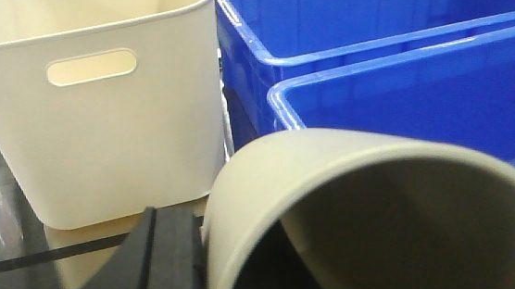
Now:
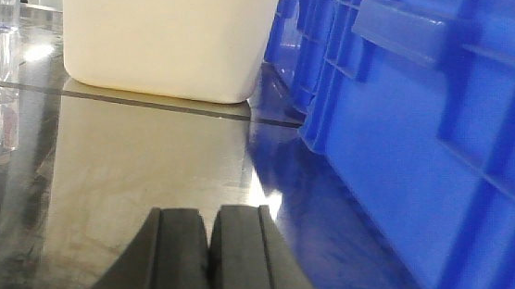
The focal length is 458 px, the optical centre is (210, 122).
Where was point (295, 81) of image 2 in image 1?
hidden
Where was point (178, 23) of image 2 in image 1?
[130, 160]
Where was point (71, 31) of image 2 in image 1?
[31, 198]
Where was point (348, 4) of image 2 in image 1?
hidden
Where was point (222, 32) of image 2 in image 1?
[176, 152]
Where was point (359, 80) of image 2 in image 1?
hidden
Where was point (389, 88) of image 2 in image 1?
hidden
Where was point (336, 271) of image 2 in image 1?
out of view
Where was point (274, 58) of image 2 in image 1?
[234, 88]
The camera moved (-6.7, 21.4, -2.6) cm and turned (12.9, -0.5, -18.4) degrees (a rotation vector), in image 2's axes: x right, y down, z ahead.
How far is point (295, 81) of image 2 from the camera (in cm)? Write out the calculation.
Match in image 1: hidden, so can't triangulate
Depth by eye ≈ 54.5 cm
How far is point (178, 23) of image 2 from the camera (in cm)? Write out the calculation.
Match in image 1: (130, 160)
Lens distortion: small
With the camera's turn undone = (130, 160) rotated by (-12.9, 0.5, 18.4) degrees = (106, 237)
Parallax in y = 237 - 23 = 214 px
Pixels from centre = 237 - 122 = 115 px
Depth = (focal length * move down - pixels from centre * move ahead) / parallax = (458 * 21.4 - 115 * (-2.6)) / 214 = (9801.2 - (-299)) / 214 = 10100.2 / 214 = 47.2 cm
